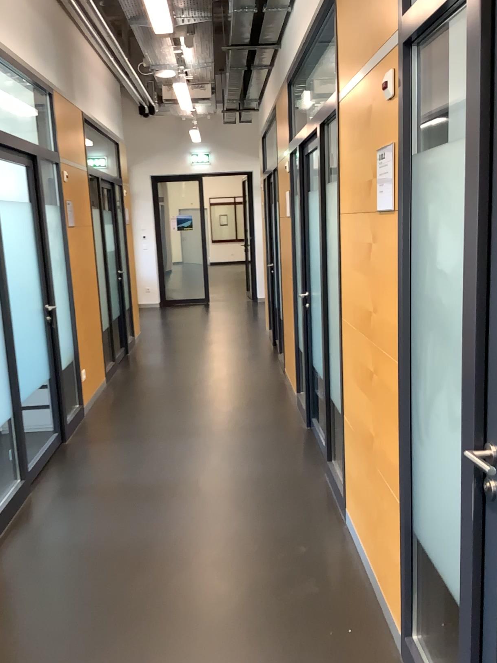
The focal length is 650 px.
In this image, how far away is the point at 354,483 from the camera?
309 cm

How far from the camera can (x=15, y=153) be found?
4.06 m

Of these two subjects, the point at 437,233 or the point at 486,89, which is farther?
the point at 437,233

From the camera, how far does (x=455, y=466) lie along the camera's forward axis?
5.79ft

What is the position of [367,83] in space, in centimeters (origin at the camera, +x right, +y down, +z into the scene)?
(45, -94, 246)

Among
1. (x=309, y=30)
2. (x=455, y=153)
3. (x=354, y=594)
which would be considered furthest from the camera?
(x=309, y=30)

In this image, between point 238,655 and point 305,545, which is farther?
point 305,545

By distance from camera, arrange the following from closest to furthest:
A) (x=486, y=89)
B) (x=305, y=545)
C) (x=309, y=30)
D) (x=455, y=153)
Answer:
(x=486, y=89) < (x=455, y=153) < (x=305, y=545) < (x=309, y=30)

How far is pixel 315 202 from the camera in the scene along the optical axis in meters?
4.38

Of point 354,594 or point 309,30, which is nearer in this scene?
point 354,594

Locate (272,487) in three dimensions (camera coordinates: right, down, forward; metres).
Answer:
(0.14, 0.91, 3.82)

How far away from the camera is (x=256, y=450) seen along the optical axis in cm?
444

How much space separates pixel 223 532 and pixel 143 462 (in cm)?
118

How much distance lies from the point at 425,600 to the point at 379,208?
51.6 inches

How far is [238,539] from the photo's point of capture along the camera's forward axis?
127 inches

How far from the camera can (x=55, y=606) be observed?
272 cm

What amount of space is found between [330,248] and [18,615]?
2447 millimetres

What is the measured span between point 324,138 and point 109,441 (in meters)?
2.59

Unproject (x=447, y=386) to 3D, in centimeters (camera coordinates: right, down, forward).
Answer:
(55, 15, 179)

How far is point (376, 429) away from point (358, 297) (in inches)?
23.5

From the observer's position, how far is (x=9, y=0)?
13.1 feet

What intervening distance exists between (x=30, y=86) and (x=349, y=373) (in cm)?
295

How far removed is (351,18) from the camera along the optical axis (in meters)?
2.54
